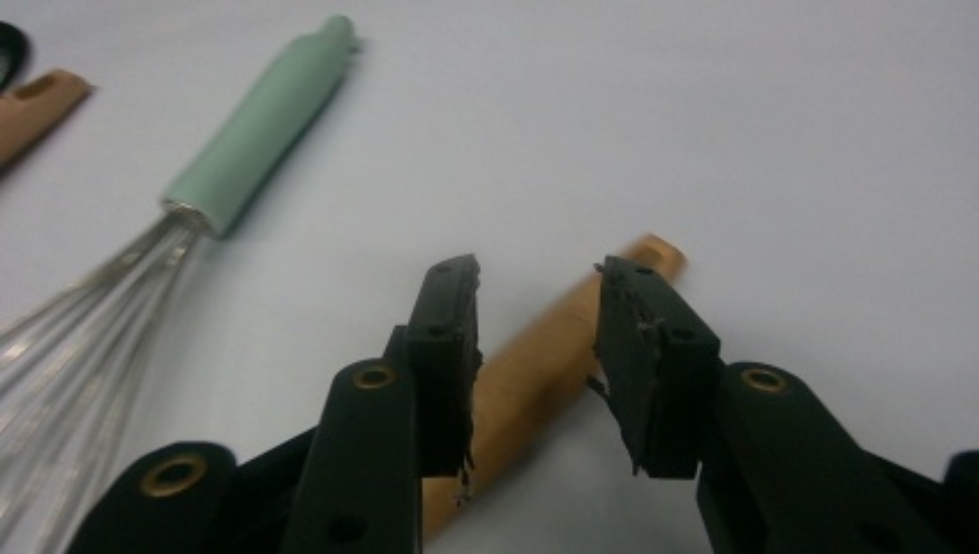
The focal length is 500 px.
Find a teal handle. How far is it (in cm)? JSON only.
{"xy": [222, 178], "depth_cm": 17.9}
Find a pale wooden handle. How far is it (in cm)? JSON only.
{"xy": [532, 377], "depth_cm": 12.7}
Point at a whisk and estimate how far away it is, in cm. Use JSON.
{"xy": [77, 345], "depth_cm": 16.8}
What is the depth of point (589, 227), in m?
0.172
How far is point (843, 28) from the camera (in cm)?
21.4
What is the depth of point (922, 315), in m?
0.144
